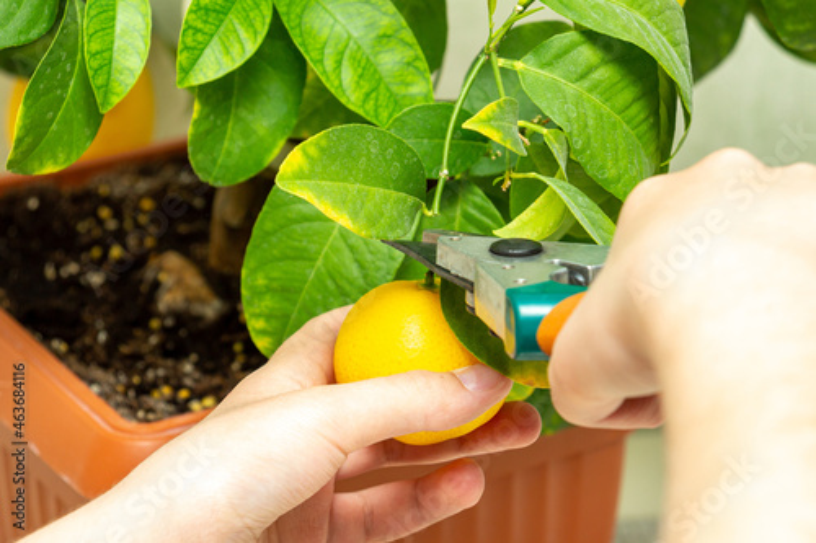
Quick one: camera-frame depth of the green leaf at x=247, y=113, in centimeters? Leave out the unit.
68.8
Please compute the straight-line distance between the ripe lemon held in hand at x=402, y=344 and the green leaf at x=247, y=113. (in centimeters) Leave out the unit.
16.3
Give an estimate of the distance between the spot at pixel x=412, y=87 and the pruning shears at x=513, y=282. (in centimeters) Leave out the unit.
15.1
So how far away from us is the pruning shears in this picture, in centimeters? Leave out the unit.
53.2
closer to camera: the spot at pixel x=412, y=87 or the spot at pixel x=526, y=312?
spot at pixel x=526, y=312
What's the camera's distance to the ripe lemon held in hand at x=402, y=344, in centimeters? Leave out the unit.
58.8
